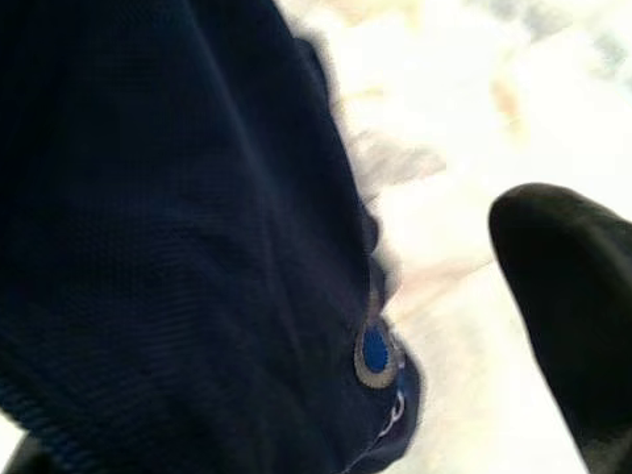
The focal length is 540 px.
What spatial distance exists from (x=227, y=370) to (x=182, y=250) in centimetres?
1.7

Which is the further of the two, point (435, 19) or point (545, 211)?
point (435, 19)

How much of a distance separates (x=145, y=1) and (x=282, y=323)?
5.1 centimetres

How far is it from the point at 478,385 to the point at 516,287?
0.634 metres

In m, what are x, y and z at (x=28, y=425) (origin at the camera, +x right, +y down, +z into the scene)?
(-0.034, 0.022, 0.061)

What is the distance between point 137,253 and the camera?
2.59 inches

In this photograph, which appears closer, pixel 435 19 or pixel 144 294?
pixel 144 294

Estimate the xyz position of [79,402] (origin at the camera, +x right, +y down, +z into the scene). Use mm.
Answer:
(-27, 19, 61)

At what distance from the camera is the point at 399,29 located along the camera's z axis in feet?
3.152

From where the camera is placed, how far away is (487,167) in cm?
82.4

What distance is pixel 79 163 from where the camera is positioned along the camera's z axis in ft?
0.225

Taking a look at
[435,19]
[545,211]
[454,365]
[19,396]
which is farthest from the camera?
[435,19]

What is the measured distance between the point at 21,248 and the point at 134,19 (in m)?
0.035

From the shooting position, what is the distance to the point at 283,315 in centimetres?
8.6

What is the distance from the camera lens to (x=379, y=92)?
0.918m

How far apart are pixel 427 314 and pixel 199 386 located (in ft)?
2.296

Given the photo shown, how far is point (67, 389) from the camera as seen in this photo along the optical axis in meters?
0.060

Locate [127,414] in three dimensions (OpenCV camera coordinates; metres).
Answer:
(-0.022, 0.021, 0.062)

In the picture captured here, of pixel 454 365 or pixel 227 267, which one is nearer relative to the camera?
pixel 227 267

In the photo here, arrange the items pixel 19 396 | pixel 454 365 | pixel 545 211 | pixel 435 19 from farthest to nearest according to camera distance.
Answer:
pixel 435 19
pixel 454 365
pixel 545 211
pixel 19 396

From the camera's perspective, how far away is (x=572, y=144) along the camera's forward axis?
0.816 metres

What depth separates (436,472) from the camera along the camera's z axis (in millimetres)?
634

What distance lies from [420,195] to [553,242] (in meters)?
0.763
